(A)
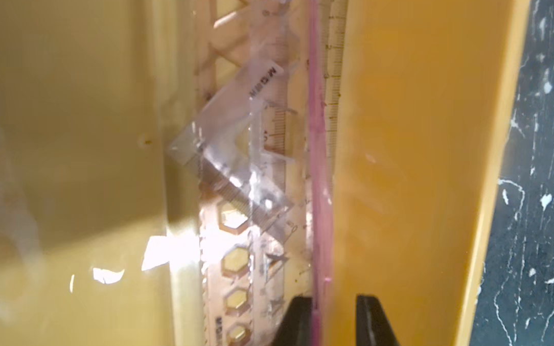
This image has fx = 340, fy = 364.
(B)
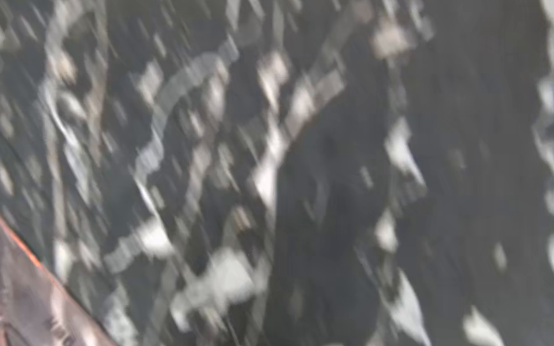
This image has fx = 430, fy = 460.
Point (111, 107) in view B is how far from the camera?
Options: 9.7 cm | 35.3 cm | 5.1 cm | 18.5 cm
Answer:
9.7 cm
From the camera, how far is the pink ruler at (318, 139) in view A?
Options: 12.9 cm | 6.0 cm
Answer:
12.9 cm
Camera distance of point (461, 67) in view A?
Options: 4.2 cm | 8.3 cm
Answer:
8.3 cm
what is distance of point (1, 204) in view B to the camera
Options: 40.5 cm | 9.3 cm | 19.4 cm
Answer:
9.3 cm
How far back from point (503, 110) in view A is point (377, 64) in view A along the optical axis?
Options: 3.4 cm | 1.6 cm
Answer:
3.4 cm
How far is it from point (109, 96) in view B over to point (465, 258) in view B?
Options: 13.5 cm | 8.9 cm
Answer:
8.9 cm
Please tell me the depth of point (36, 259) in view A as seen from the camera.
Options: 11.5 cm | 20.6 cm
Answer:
11.5 cm
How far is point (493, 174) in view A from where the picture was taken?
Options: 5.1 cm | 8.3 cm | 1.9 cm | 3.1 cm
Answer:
8.3 cm
